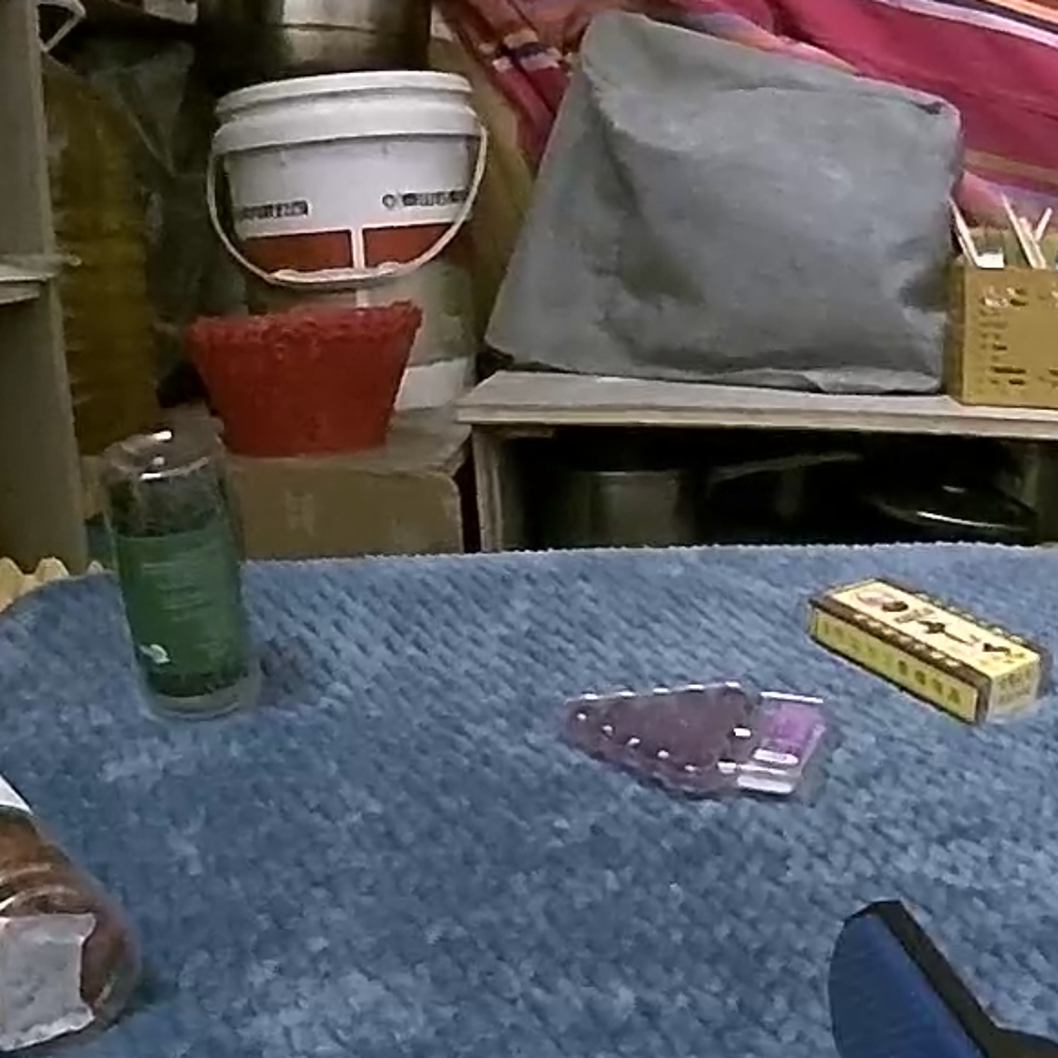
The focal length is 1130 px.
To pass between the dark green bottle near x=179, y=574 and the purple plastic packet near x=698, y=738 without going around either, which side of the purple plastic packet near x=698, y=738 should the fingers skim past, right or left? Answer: left
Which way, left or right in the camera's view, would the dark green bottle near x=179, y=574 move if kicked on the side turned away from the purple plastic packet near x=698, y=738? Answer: right
